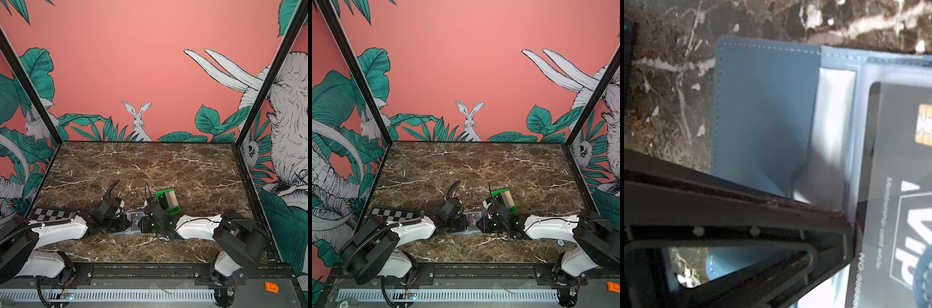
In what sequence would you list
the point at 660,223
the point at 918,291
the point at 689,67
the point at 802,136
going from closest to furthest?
the point at 918,291 → the point at 660,223 → the point at 802,136 → the point at 689,67

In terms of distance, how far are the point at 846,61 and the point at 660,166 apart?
69 mm

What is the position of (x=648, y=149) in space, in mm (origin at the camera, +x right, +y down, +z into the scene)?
(-74, -2, 285)

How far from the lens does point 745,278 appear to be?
144 millimetres

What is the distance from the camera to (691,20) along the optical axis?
0.242 meters

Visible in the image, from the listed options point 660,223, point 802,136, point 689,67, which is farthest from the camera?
point 689,67

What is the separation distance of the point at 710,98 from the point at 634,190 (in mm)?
111

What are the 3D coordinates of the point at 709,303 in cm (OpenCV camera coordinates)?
(-2.1, 4.7, 14.4)

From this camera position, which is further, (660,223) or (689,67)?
(689,67)

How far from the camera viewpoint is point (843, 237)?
0.428 ft

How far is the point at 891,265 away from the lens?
4.72 inches

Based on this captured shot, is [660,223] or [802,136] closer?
[660,223]

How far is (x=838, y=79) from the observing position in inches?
5.62

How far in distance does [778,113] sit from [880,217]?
67mm

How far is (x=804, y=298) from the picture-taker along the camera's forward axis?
0.526 feet

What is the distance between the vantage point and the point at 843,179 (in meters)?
0.140

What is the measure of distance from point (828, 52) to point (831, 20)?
0.014 metres

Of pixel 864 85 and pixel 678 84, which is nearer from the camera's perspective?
pixel 864 85

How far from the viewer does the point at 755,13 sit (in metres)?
0.195

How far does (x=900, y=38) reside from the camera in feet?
0.415

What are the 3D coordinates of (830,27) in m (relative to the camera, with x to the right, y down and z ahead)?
(0.021, -0.047, 0.154)

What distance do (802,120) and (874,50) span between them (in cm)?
4.0
